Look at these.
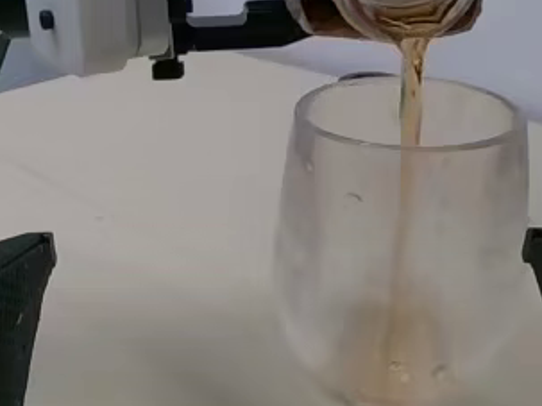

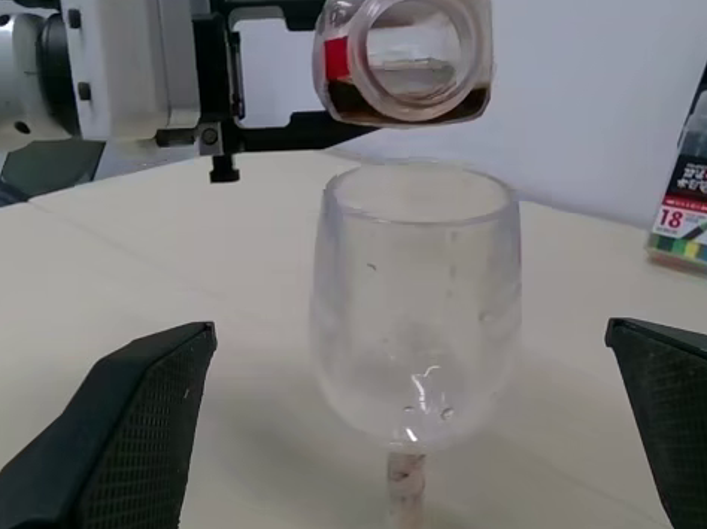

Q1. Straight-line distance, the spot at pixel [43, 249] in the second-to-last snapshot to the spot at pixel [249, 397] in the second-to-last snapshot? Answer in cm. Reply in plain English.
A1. Measured point to point, the spot at pixel [43, 249] in the second-to-last snapshot and the spot at pixel [249, 397] in the second-to-last snapshot are 26.1 centimetres apart.

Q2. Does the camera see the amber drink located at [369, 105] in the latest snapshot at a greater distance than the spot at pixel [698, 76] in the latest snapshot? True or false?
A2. False.

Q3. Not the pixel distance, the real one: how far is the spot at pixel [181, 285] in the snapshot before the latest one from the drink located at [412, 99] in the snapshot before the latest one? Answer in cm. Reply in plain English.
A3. The distance separating the spot at pixel [181, 285] in the snapshot before the latest one and the drink located at [412, 99] in the snapshot before the latest one is roughly 26.1 centimetres.

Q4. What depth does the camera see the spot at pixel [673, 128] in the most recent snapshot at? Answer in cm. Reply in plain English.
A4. From the look of it, the spot at pixel [673, 128] in the most recent snapshot is 57.8 centimetres from the camera.

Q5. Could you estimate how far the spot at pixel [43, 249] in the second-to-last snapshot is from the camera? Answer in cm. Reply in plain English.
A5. Looking through the camera, the spot at pixel [43, 249] in the second-to-last snapshot is about 9.5 centimetres away.

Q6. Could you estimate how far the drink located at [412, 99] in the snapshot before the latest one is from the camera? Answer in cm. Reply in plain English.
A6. Measured from the camera, the drink located at [412, 99] in the snapshot before the latest one is 19.7 centimetres away.

